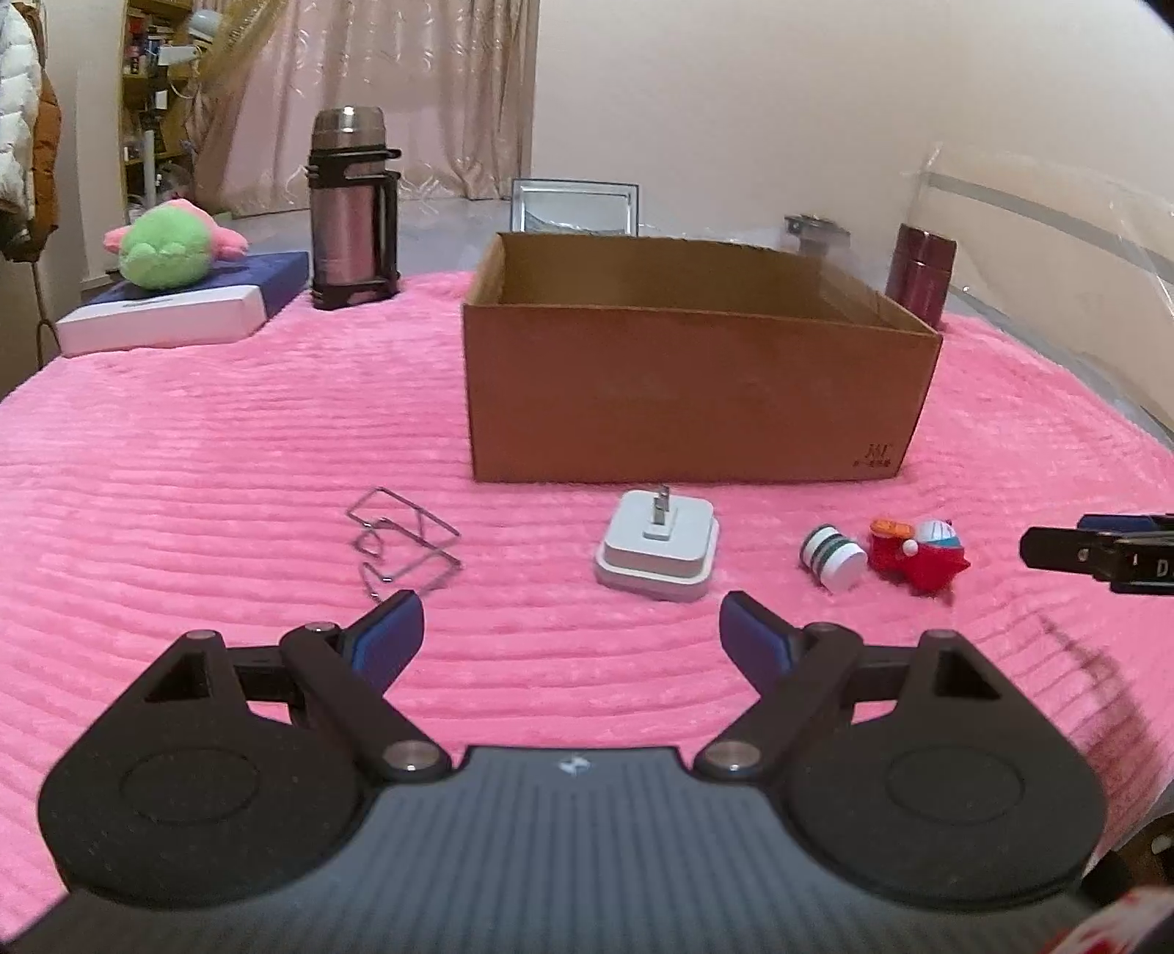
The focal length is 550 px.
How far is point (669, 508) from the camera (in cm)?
29.9
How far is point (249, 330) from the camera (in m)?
0.585
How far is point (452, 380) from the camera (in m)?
0.497
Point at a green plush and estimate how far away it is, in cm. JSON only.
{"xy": [173, 246], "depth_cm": 54.9}
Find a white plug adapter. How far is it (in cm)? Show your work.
Position in the image: (657, 547)
Edges: (646, 595), (671, 495)
Span in the image = sqrt((671 - 646)^2 + (595 - 495)^2) = 103 px
Physical span: about 5.6 cm
Distance = focal length * physical span / span in the image = 550 * 5.6 / 103 = 29.9 cm
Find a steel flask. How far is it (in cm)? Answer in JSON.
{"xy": [353, 210], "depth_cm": 62.7}
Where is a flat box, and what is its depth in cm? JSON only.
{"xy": [169, 312], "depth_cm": 54.2}
